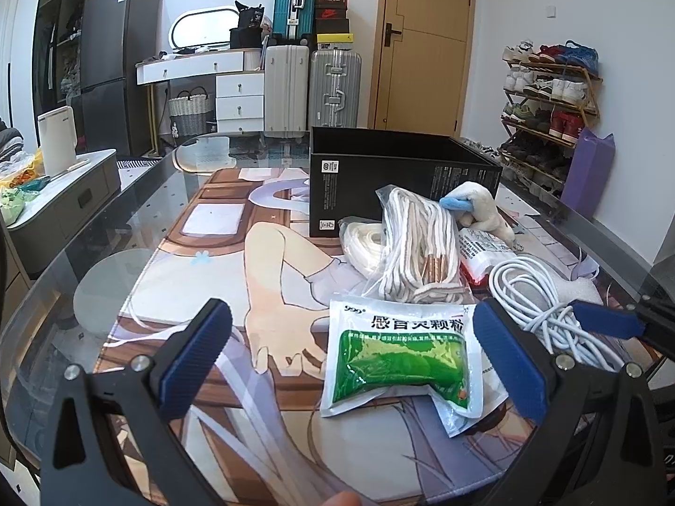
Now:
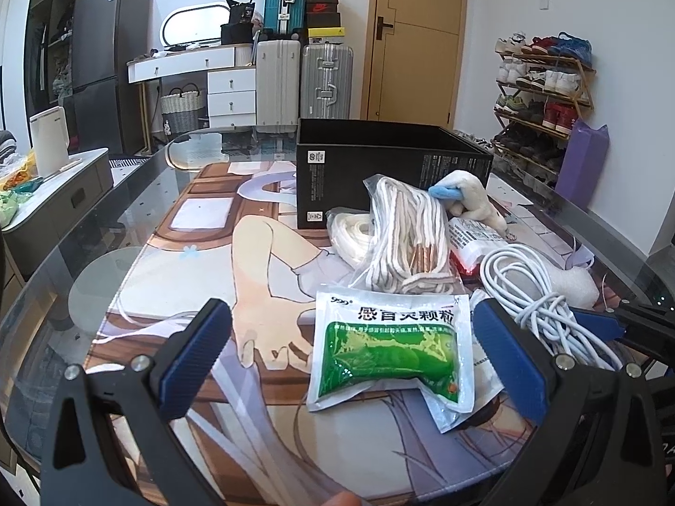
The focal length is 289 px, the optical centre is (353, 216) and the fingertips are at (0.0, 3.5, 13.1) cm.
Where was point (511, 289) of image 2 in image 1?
[519, 299]
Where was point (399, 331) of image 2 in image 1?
[411, 339]
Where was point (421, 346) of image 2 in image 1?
[431, 354]
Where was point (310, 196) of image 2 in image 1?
[323, 205]
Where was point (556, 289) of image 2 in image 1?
[562, 299]
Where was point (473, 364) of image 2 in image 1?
[481, 372]
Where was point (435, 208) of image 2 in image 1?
[445, 219]
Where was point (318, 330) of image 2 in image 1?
[332, 337]
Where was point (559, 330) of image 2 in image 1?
[568, 339]
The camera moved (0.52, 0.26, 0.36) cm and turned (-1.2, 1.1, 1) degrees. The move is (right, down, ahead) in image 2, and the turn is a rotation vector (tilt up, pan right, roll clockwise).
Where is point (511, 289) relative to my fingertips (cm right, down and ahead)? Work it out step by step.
Match in image 1: (519, 299)
Lens distortion: too large to triangulate
Depth by eye ≈ 15.3 cm
Right of the camera ≈ 9.6 cm
Down from the camera ≈ 4.4 cm
From the fingertips = (right, down, depth) - fingertips = (9.6, 4.4, 15.3) - (0.0, 3.5, 13.1) = (9.6, 0.9, 2.2) cm
Between the fingers? no
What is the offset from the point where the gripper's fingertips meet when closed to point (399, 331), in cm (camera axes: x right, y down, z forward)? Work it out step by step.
Match in image 1: (411, 339)
Lens distortion: small
With the camera's turn undone = (411, 339) rotated by (1.2, -1.1, -1) degrees = (407, 331)
Disparity in x = 407 - 399 = 8 px, too small to triangulate
Depth by eye ≈ 12.8 cm
Right of the camera ≈ 2.2 cm
Down from the camera ≈ 5.4 cm
From the fingertips = (right, down, depth) - fingertips = (2.2, 5.4, 12.8) - (0.0, 3.5, 13.1) = (2.2, 1.9, -0.3) cm
Between the fingers? maybe
